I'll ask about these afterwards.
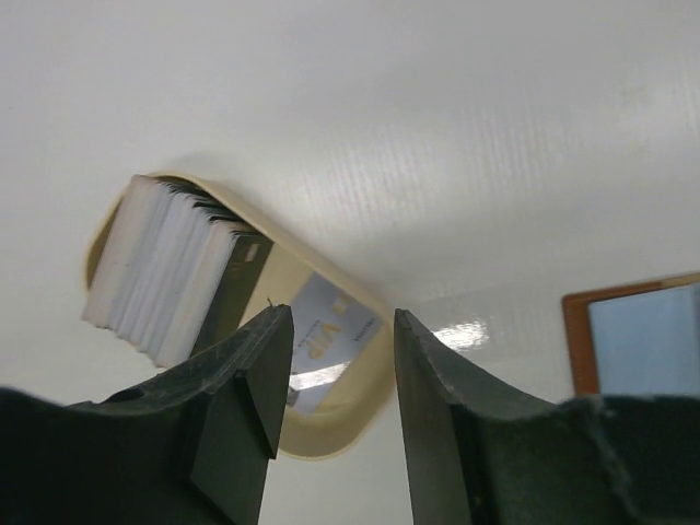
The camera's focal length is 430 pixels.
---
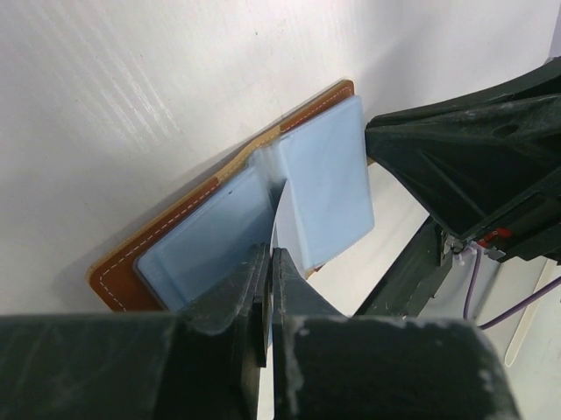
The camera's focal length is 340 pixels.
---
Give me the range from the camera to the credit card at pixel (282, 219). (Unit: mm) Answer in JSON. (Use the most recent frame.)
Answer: {"estimate_mm": 160}
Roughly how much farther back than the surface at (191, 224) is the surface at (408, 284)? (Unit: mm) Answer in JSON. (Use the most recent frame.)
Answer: {"estimate_mm": 234}
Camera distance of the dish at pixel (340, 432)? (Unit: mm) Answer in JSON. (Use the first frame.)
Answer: {"estimate_mm": 264}
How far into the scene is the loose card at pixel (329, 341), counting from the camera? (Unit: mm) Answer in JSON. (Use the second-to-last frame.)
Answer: {"estimate_mm": 279}
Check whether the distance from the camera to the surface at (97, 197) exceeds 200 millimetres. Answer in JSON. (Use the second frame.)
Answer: {"estimate": false}
